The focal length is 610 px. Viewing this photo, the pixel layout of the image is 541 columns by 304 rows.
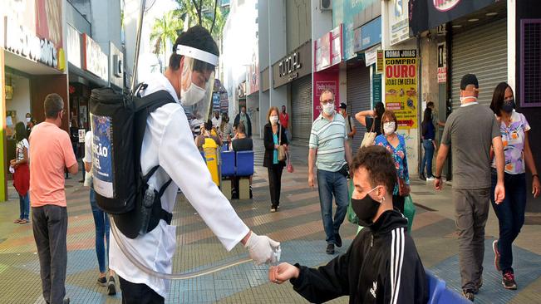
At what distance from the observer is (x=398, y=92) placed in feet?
50.2

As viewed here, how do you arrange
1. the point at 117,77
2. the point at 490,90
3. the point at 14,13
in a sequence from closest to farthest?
the point at 490,90 → the point at 14,13 → the point at 117,77

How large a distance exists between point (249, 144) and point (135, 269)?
10.2 m

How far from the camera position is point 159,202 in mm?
2869

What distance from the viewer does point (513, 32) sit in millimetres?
9320

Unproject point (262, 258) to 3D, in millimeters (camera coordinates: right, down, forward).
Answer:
(-38, 489, 2803)

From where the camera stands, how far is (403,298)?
240 cm

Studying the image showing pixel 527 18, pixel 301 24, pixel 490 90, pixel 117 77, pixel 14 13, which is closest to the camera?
pixel 527 18

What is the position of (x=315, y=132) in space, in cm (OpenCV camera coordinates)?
(58, -25, 791)

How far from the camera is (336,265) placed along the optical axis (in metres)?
2.88

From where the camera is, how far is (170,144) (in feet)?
9.04

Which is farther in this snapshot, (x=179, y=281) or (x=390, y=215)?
(x=179, y=281)

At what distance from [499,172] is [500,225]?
0.63m

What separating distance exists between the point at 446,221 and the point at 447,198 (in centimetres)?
255

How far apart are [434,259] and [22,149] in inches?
280

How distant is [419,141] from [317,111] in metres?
10.1

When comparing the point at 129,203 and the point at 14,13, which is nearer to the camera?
the point at 129,203

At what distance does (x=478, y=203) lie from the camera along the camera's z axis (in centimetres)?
561

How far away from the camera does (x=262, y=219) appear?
1035 cm

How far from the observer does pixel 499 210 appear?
19.4ft

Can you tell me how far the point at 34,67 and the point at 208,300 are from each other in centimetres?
1472

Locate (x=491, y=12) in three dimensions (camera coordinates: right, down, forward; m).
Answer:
(4.11, -2.59, 11.39)

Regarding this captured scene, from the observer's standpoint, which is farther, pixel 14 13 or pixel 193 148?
pixel 14 13
